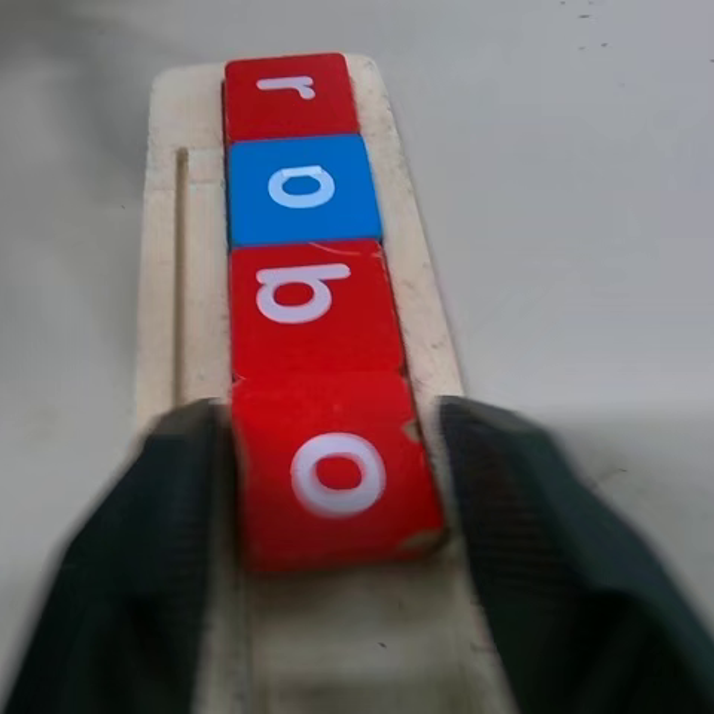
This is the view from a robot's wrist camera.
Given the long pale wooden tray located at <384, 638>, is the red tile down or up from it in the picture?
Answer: up
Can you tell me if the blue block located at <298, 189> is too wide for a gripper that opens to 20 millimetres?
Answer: Yes
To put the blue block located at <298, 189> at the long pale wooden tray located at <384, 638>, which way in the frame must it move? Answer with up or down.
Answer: down
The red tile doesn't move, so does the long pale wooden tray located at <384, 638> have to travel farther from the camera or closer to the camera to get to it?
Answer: farther
